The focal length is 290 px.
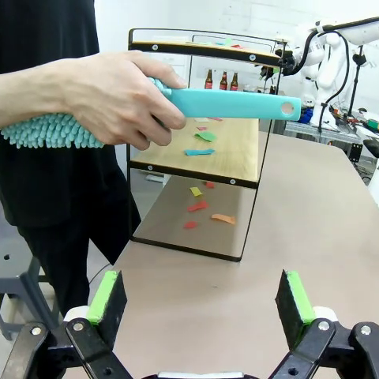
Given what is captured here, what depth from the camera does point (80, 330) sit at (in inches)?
3.49

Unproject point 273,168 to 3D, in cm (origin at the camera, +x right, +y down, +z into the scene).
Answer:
(25.6, -6.4, 85.0)

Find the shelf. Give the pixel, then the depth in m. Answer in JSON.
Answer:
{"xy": [214, 153], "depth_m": 0.489}

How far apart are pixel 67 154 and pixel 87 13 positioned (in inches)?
12.22

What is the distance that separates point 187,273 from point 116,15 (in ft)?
8.407

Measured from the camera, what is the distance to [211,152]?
489 mm

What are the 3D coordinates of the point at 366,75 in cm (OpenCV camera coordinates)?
(222.1, -144.3, 293.4)

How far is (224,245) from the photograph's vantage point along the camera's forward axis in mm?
528

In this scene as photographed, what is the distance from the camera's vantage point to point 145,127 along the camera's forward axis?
278mm

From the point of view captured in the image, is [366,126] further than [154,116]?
Yes

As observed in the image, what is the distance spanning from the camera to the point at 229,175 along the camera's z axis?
423 mm

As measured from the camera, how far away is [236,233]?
562 mm

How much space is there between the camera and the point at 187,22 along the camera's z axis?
3.160 m

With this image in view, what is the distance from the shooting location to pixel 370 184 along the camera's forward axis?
0.989 meters

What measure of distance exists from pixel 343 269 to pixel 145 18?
308.5 centimetres

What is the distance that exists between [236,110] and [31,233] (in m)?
0.567

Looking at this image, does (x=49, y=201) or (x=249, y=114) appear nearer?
(x=249, y=114)

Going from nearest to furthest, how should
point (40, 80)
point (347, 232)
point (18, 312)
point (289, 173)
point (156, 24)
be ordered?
1. point (40, 80)
2. point (347, 232)
3. point (289, 173)
4. point (18, 312)
5. point (156, 24)
